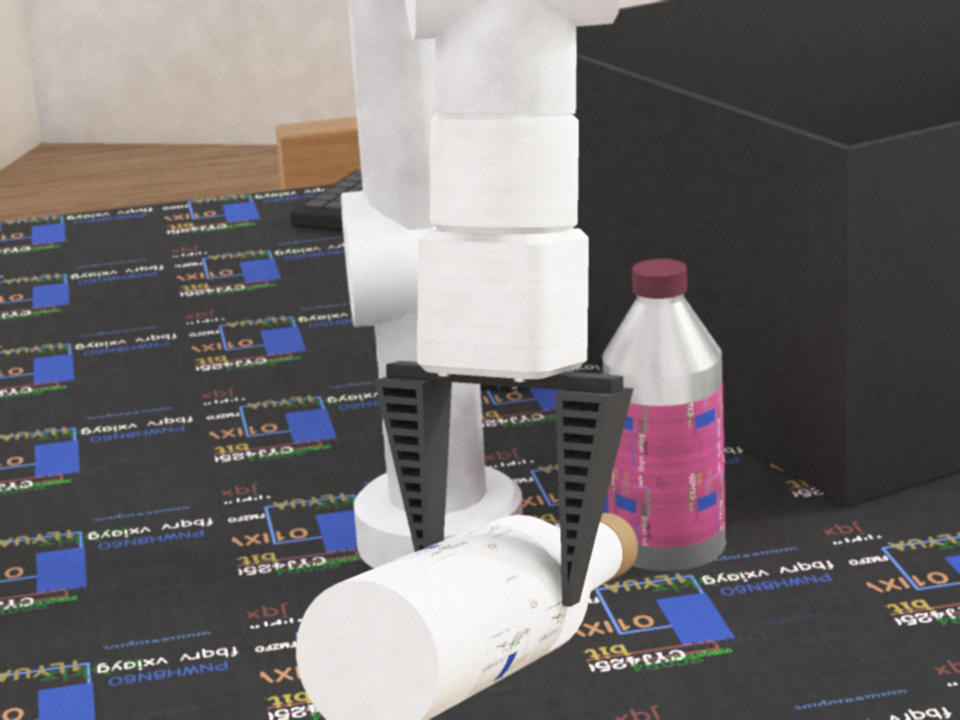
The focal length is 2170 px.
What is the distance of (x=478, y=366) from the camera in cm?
86.7

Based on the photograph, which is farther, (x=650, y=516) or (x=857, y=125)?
(x=857, y=125)

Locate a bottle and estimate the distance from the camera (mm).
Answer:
(447, 619), 801 mm

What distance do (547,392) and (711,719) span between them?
1.465ft

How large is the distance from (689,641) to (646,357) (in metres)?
0.158

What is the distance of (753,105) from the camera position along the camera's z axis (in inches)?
65.67

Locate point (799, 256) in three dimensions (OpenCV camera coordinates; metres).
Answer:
(0.188, -0.061, 1.281)

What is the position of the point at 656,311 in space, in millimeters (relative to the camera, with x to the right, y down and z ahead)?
(97, -27, 1199)

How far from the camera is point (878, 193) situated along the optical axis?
1236 mm

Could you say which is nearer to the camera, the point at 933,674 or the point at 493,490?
the point at 933,674

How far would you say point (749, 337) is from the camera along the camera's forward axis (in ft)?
4.422

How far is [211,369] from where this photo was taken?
157.4 centimetres

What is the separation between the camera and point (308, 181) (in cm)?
400.1

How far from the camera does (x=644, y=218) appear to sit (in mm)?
1427

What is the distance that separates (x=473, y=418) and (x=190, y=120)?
4031 millimetres

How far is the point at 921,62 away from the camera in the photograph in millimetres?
1736

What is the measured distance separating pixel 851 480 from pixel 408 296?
30.0cm

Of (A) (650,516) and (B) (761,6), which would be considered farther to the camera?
(B) (761,6)
